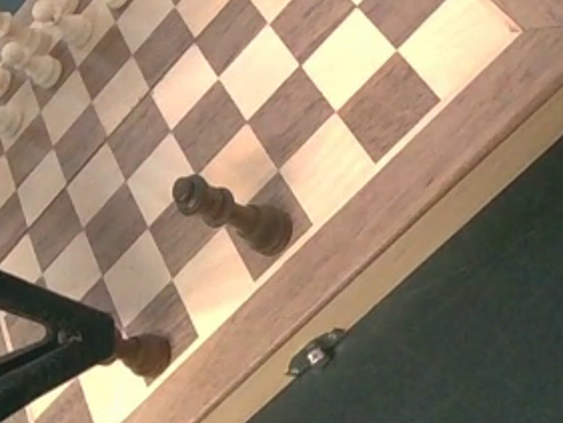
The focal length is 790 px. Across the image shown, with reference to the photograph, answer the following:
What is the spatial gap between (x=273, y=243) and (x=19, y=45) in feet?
0.663

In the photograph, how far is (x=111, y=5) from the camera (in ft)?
1.292

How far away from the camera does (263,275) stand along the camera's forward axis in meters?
0.282

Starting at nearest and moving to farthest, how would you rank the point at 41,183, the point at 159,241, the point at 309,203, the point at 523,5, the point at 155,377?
1. the point at 523,5
2. the point at 309,203
3. the point at 155,377
4. the point at 159,241
5. the point at 41,183

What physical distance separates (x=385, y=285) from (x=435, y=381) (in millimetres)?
38

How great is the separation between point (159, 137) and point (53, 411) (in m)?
0.123

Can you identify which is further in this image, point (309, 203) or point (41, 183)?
point (41, 183)

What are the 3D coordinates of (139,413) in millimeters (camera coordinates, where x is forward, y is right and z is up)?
(299, -54, -77)

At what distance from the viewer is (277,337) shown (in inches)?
10.58

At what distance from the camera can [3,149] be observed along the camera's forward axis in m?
0.423

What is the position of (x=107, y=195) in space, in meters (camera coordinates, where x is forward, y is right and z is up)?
(0.353, -0.076, 0.007)

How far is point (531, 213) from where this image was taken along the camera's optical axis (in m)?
0.250

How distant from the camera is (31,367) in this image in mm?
252

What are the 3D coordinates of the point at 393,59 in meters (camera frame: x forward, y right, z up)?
(0.275, 0.040, 0.053)

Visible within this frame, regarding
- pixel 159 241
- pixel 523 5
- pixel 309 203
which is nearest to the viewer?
pixel 523 5

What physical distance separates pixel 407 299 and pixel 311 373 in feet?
0.151

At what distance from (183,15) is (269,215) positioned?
0.423 feet

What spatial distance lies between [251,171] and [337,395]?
0.090 m

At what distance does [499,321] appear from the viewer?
0.245 m

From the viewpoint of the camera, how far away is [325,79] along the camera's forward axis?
0.958 ft

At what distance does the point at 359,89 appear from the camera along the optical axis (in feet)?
0.921

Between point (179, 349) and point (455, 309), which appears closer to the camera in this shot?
point (455, 309)

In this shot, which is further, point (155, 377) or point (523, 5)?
point (155, 377)
